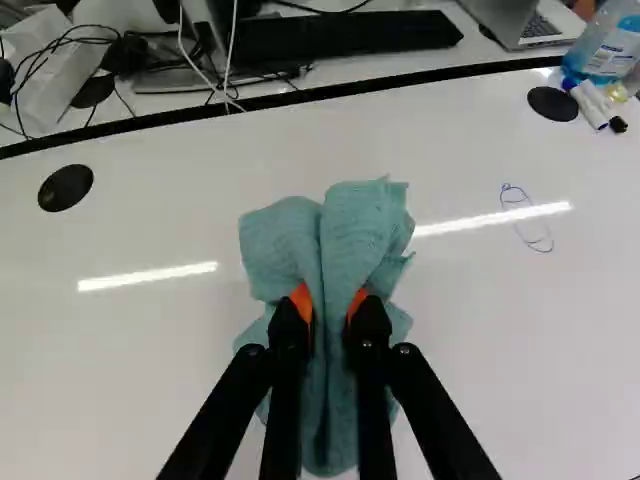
3D dist the spot at (209, 61) to the white capped markers located at (590, 105) (cm) ... 66.5
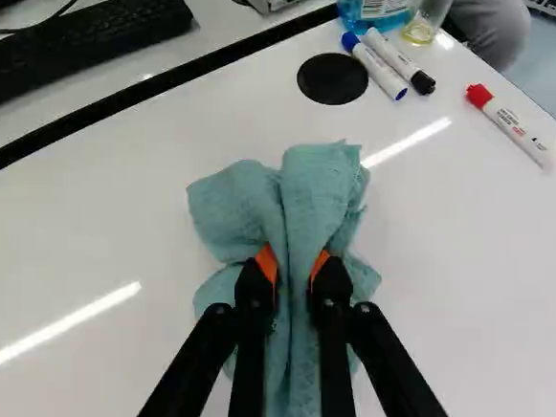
3D dist the round black cap located at (332, 78) to the spot at (125, 231) (cm) ... 29.2
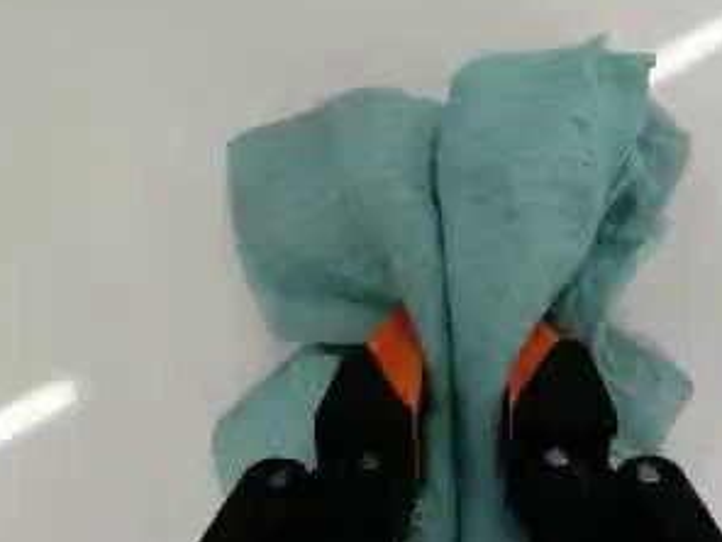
3D dist the towel located at (491, 181) to the spot at (54, 467) (cm) ... 18.7
